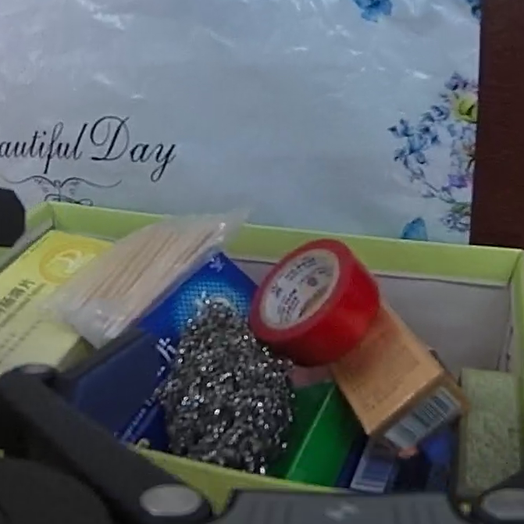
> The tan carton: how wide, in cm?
3.1 centimeters
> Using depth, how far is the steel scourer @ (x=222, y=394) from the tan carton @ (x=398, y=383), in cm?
5.7 centimeters
